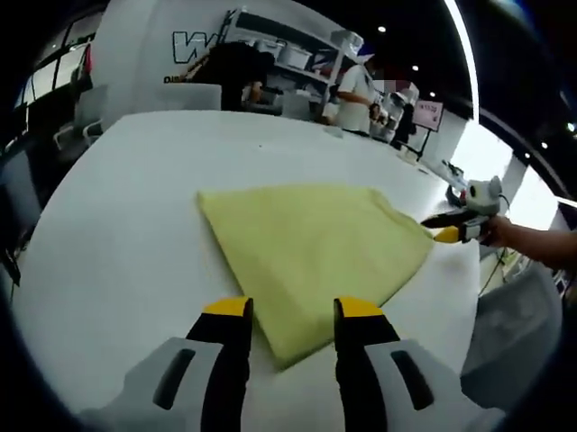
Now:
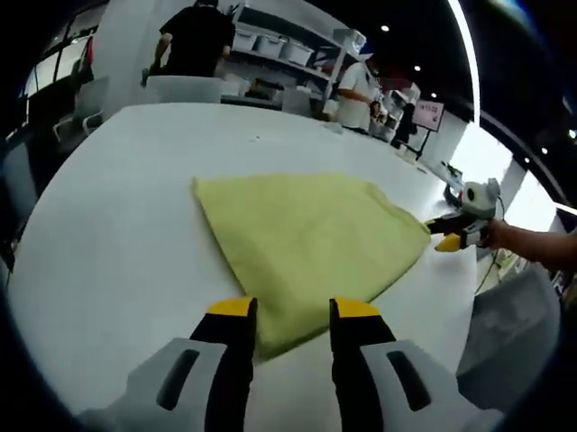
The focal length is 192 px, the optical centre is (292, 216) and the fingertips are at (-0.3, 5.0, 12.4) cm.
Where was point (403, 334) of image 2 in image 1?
[407, 334]
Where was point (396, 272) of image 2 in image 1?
[400, 279]
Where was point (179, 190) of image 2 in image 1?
[184, 203]
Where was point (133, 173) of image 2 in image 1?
[136, 189]
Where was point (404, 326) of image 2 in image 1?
[408, 329]
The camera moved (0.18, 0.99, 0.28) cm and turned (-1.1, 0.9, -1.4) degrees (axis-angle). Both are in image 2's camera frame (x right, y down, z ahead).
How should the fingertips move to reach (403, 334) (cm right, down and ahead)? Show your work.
Match in image 1: (407, 334)
Lens distortion: too large to triangulate
Estimated depth ≈ 13.8 cm
Right of the camera ≈ 10.9 cm
Down from the camera ≈ 11.6 cm
Offset = (right, down, depth) - fingertips = (10.9, 11.6, 13.8) - (-0.3, 5.0, 12.4) = (11.2, 6.6, 1.4) cm
Between the fingers? no
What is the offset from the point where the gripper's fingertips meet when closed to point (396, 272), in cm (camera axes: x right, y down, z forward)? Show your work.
Match in image 1: (400, 279)
Lens distortion: too large to triangulate
Estimated depth ≈ 20.8 cm
Right of the camera ≈ 13.0 cm
Down from the camera ≈ 7.1 cm
Offset = (right, down, depth) - fingertips = (13.0, 7.1, 20.8) - (-0.3, 5.0, 12.4) = (13.3, 2.1, 8.4) cm
Between the fingers? no
